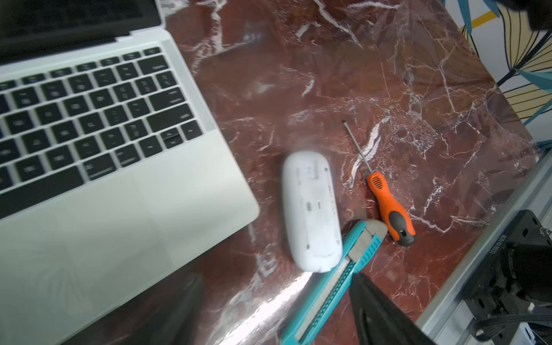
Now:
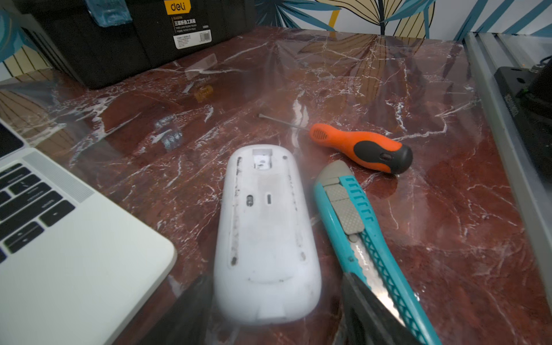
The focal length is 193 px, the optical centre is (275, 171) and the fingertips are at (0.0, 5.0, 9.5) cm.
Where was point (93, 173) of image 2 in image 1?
[210, 96]
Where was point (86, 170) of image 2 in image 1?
[205, 87]
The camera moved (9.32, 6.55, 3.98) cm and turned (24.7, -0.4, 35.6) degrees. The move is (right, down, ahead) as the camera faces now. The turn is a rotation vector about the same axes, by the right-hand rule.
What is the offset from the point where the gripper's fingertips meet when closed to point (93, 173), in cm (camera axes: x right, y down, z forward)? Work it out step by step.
Same point in image 1: (210, 96)
Lens distortion: small
Without the rotation = (210, 96) rotated by (-24.7, 0.4, -35.6) degrees = (207, 227)
Shift in x = 207 - 93 = 114 px
Pixels from centre = 207 - 275 = -68 px
Depth = (focal length · move right - pixels from centre · move ahead) / shift = (193 · 9.32 - (-68) · 3.98) / 114 = (1798.76 - (-270.64)) / 114 = 2069.4 / 114 = 18.2 cm
Right of the camera = (x - centre x) · depth / focal length = (93 - 275) · 18.2 / 193 = -17.2 cm
Down from the camera = (y - centre y) · depth / focal length = (173 - 171) · 18.2 / 193 = 0.2 cm
From the fingertips = (right, down, depth) - fingertips = (-17.2, 0.2, 18.2) - (0.0, 5.0, 9.5) = (-17.2, -4.8, 8.7) cm
Would closing now pinch that exact spot? no
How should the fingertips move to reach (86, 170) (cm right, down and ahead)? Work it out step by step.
Same point in image 1: (205, 87)
Lens distortion: small
Without the rotation = (205, 87) rotated by (-24.7, 0.4, -35.6) degrees = (199, 223)
Shift in x = 199 - 86 = 113 px
Pixels from centre = 199 - 275 = -76 px
Depth = (focal length · move right - pixels from centre · move ahead) / shift = (193 · 9.32 - (-76) · 3.98) / 113 = (1798.76 - (-302.48)) / 113 = 2101.24 / 113 = 18.6 cm
Right of the camera = (x - centre x) · depth / focal length = (86 - 275) · 18.6 / 193 = -18.2 cm
Down from the camera = (y - centre y) · depth / focal length = (170 - 171) · 18.6 / 193 = -0.1 cm
From the fingertips = (right, down, depth) - fingertips = (-18.2, -0.1, 18.6) - (0.0, 5.0, 9.5) = (-18.2, -5.1, 9.1) cm
Would closing now pinch that exact spot? no
